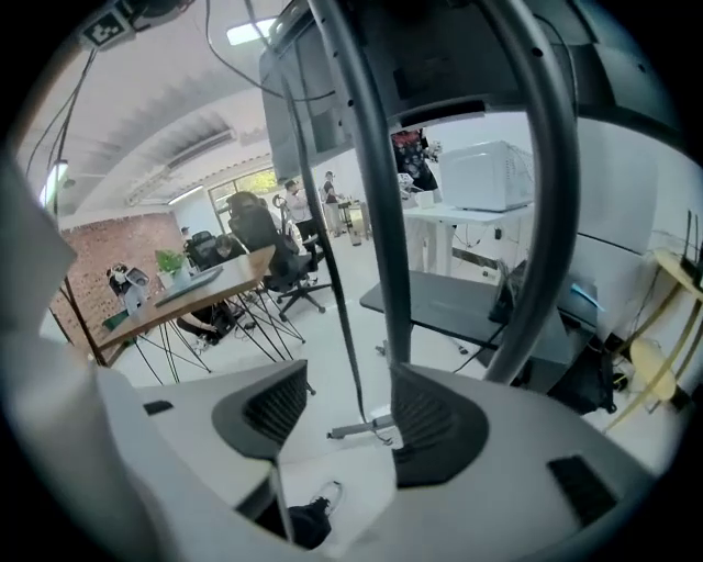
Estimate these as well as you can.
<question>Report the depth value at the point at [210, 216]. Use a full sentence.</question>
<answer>The z-distance from the camera to the point at [210, 216] is 3855 millimetres.</answer>
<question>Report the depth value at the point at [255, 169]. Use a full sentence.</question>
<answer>The z-distance from the camera to the point at [255, 169] is 3726 millimetres.</answer>
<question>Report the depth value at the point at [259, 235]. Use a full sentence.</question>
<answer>The z-distance from the camera to the point at [259, 235] is 1059 millimetres.</answer>
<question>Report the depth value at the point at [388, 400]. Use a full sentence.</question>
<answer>The z-distance from the camera to the point at [388, 400] is 712 millimetres.</answer>
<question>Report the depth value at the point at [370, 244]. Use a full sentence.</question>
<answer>The z-distance from the camera to the point at [370, 244] is 3085 millimetres.</answer>
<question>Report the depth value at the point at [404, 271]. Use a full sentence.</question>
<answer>The z-distance from the camera to the point at [404, 271] is 252 millimetres.</answer>
